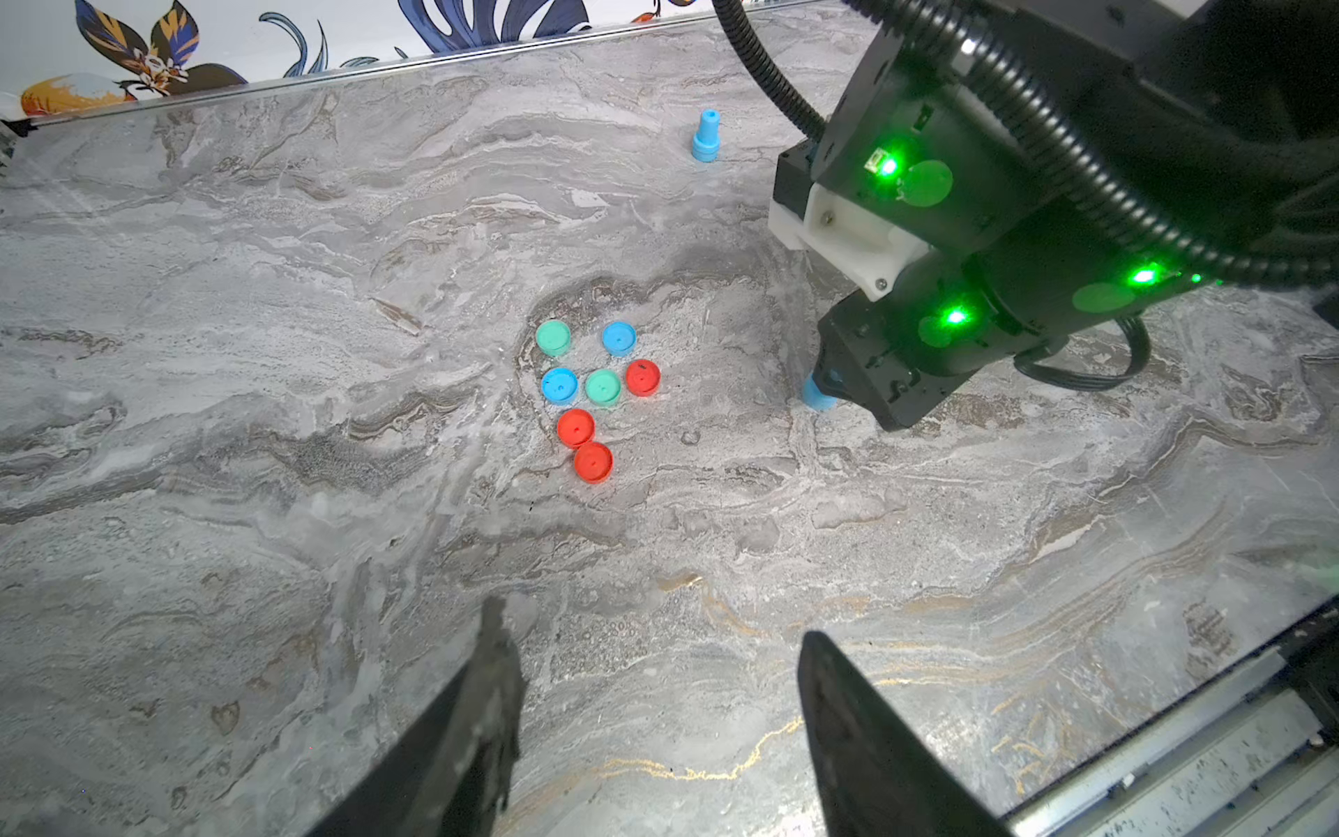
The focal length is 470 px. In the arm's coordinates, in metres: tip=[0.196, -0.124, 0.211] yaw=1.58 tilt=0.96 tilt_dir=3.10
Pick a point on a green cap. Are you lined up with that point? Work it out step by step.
Green cap: pixel (602, 385)
Spot straight below the gripper: (632, 661)
Offset right in the picture ≈ -0.026 m
Offset up in the picture ≈ 0.168 m
Picture right, in the arm's axes = (cos(yaw), sin(yaw)) = (cos(1.58), sin(1.58)) = (-0.009, 1.000)
Picture up, in the arm's axes = (-sin(yaw), cos(yaw)) = (-1.000, -0.009)
Move = offset right * picture right + offset up * picture up = -0.026 * (-0.009, 1.000) + 0.168 * (-1.000, -0.009) = (-0.168, -0.028) m
New position = tip + move = (0.196, -0.124) + (-0.168, -0.028) = (0.028, -0.152) m
Length of the move = sqrt((-0.168)^2 + (-0.028)^2) = 0.170 m
Lined up (within 0.02 m)? 0.170 >= 0.02, so no
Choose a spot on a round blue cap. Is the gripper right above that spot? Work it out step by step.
Round blue cap: pixel (621, 335)
Spot straight below the gripper: (632, 661)
Offset right in the picture ≈ -0.014 m
Offset up in the picture ≈ 0.209 m
Picture right, in the arm's axes = (cos(yaw), sin(yaw)) = (cos(1.58), sin(1.58)) = (-0.009, 1.000)
Picture up, in the arm's axes = (-sin(yaw), cos(yaw)) = (-1.000, -0.009)
Move = offset right * picture right + offset up * picture up = -0.014 * (-0.009, 1.000) + 0.209 * (-1.000, -0.009) = (-0.209, -0.016) m
New position = tip + move = (0.196, -0.124) + (-0.209, -0.016) = (-0.013, -0.140) m
Length of the move = sqrt((-0.209)^2 + (-0.016)^2) = 0.210 m
Lined up (within 0.02 m)? 0.210 >= 0.02, so no
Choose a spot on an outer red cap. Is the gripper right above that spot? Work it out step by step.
Outer red cap: pixel (644, 373)
Spot straight below the gripper: (632, 661)
Offset right in the picture ≈ 0.005 m
Offset up in the picture ≈ 0.179 m
Picture right, in the arm's axes = (cos(yaw), sin(yaw)) = (cos(1.58), sin(1.58)) = (-0.009, 1.000)
Picture up, in the arm's axes = (-sin(yaw), cos(yaw)) = (-1.000, -0.009)
Move = offset right * picture right + offset up * picture up = 0.005 * (-0.009, 1.000) + 0.179 * (-1.000, -0.009) = (-0.179, 0.003) m
New position = tip + move = (0.196, -0.124) + (-0.179, 0.003) = (0.017, -0.121) m
Length of the move = sqrt((-0.179)^2 + 0.003^2) = 0.179 m
Lined up (within 0.02 m)? 0.179 >= 0.02, so no
